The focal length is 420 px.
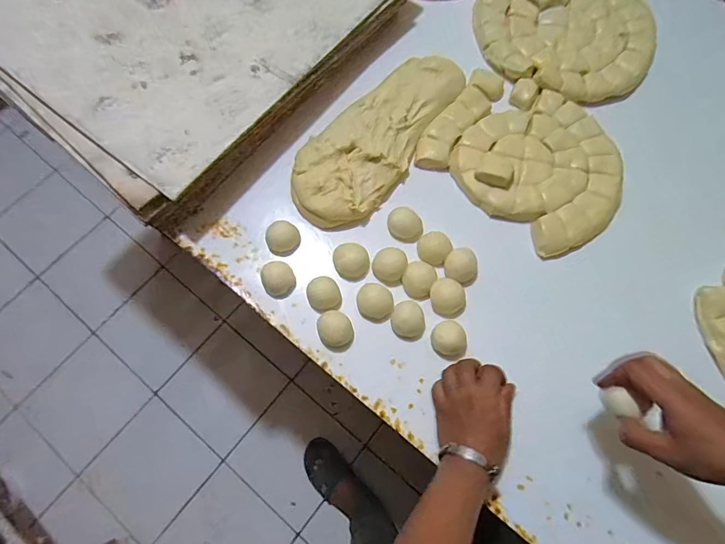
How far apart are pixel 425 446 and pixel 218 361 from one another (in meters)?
1.020

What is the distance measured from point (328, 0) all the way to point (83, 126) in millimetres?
433

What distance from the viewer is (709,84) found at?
3.166 ft

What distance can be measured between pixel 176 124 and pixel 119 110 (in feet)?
0.308

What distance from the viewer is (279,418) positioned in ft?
4.288

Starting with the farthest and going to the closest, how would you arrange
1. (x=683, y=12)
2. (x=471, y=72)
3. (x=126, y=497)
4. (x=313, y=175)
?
(x=126, y=497) > (x=683, y=12) > (x=471, y=72) > (x=313, y=175)

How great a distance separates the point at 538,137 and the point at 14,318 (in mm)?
1700

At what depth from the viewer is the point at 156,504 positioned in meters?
1.249

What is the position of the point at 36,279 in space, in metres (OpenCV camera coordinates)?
(-1.167, 0.026, 1.494)

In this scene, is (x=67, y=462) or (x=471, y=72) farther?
(x=67, y=462)

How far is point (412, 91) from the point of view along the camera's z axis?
2.251 ft

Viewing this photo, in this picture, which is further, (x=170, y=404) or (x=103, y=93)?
(x=170, y=404)

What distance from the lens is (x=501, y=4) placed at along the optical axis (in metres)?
0.793

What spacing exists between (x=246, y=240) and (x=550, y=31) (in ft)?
2.166

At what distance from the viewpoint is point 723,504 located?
0.531 metres

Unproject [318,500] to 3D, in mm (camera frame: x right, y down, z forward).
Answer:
(-131, 673, 1231)

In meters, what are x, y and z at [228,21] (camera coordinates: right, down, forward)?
(-0.216, -0.404, 0.673)

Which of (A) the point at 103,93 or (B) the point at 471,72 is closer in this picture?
(A) the point at 103,93

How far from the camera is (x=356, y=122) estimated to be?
2.167 ft

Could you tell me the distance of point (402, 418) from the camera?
21.44 inches

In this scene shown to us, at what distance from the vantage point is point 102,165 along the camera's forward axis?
1.933 feet

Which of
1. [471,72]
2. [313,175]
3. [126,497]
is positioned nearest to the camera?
[313,175]

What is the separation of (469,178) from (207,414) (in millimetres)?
1113
